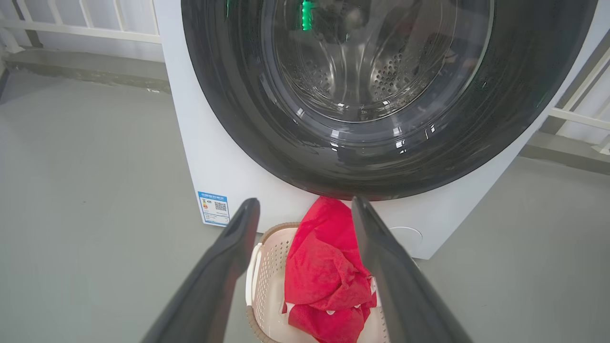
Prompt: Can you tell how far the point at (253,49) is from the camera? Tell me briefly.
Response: It's roughly 32.3 cm from the lens.

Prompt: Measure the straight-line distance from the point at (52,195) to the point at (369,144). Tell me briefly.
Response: 85.7 cm or so.

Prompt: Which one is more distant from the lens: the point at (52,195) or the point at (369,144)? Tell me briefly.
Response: The point at (52,195), it's more distant.

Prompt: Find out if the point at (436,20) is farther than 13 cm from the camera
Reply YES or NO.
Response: YES.

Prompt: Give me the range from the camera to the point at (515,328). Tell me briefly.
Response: Approximately 46.3 cm.

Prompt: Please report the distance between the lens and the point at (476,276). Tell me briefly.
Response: 55.8 cm.

